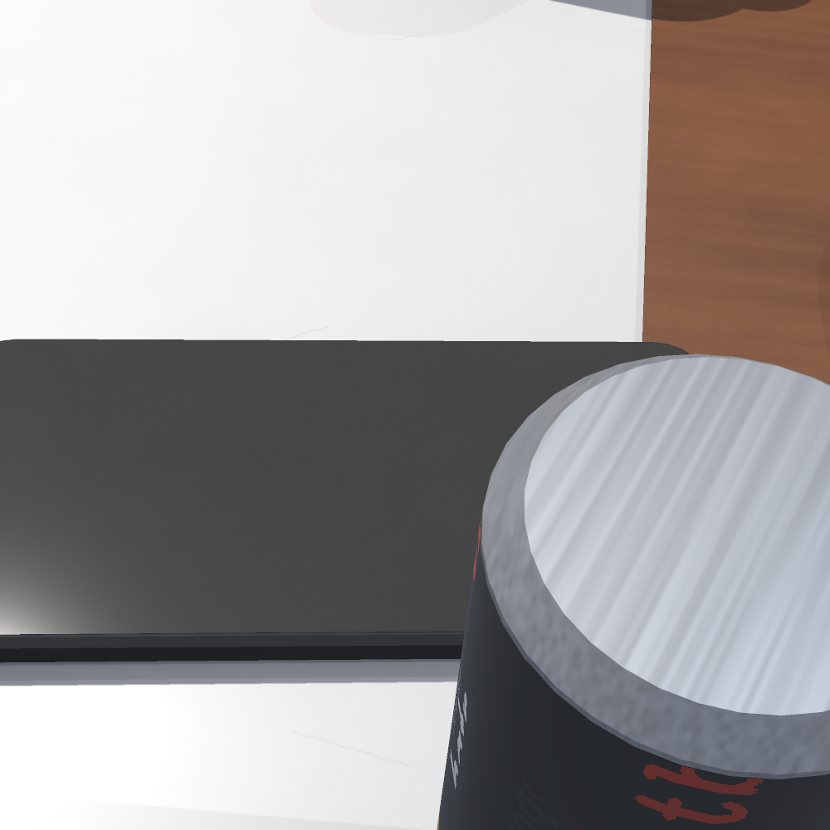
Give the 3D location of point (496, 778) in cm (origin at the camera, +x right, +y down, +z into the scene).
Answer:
(0.9, 4.1, 17.8)

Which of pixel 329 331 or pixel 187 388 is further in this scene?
pixel 329 331

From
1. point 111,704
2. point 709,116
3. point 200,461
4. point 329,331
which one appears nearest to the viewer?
point 111,704

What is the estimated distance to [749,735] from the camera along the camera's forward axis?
0.490ft

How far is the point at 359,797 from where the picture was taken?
0.943 feet

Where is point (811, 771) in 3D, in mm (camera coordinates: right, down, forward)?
(37, 34, 150)

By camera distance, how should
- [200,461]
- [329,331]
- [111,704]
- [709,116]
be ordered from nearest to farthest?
1. [111,704]
2. [200,461]
3. [329,331]
4. [709,116]

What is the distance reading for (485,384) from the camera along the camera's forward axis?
0.340 meters

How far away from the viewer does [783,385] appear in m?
0.176

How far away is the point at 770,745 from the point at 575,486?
0.033 m

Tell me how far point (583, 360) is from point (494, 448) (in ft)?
0.106

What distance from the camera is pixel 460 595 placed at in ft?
1.003

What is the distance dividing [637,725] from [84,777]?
16.2cm

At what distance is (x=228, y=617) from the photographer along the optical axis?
30.0 centimetres

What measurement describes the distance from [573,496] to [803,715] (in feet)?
0.105

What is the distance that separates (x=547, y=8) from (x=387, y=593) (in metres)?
0.205

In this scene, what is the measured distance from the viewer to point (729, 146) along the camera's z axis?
40.7cm

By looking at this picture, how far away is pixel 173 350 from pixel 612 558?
198mm

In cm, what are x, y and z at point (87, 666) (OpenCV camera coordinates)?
(-6.2, 4.8, 30.2)

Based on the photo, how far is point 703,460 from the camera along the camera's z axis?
168mm

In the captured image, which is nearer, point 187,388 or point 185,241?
point 187,388

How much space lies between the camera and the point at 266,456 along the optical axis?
1.065 ft

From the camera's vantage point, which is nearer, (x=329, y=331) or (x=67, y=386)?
(x=67, y=386)
